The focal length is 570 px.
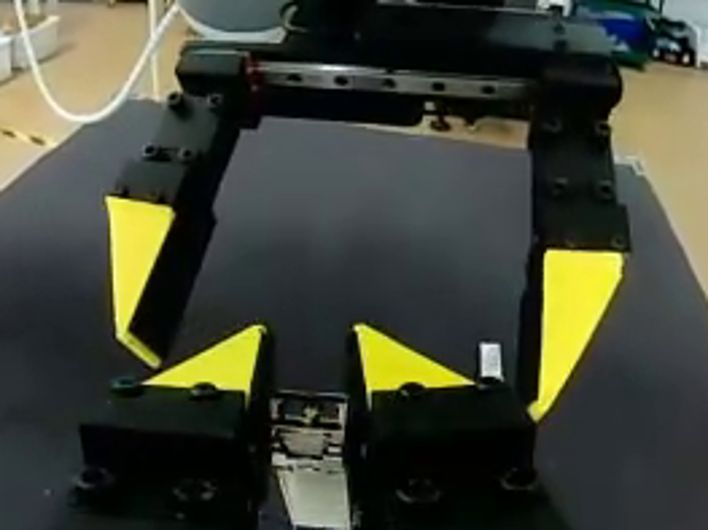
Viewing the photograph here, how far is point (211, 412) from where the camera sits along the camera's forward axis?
3.26 inches

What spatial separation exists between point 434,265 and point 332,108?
31.3 centimetres

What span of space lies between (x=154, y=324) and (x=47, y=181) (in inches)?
18.96

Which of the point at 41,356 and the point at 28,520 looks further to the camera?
the point at 41,356

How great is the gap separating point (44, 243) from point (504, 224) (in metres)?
0.419

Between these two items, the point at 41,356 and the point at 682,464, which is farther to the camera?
the point at 41,356

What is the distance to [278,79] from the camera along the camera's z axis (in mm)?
169

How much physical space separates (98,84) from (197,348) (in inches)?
102.79

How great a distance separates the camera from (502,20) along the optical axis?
0.156 metres

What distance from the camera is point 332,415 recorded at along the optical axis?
10.7cm

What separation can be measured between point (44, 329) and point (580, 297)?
0.373 metres

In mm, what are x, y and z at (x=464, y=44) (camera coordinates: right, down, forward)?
(32, -62, 152)

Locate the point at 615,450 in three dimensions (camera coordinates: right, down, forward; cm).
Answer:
(16.5, 12.9, 32.9)

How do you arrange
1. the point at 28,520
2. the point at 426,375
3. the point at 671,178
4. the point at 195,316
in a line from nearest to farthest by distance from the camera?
the point at 426,375 < the point at 28,520 < the point at 195,316 < the point at 671,178

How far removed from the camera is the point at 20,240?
0.443 metres

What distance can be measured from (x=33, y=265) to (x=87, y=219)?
3.00 inches

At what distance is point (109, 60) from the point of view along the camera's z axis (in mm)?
2813

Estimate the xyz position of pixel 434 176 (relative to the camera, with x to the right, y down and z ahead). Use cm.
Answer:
(8.5, -9.2, 59.0)

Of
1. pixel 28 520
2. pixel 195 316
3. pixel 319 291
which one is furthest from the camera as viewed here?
pixel 319 291

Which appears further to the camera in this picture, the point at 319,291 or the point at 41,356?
the point at 319,291

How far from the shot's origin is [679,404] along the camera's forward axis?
35.5 cm

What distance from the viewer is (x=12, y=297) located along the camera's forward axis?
0.389 metres

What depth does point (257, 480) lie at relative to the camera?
0.280 feet
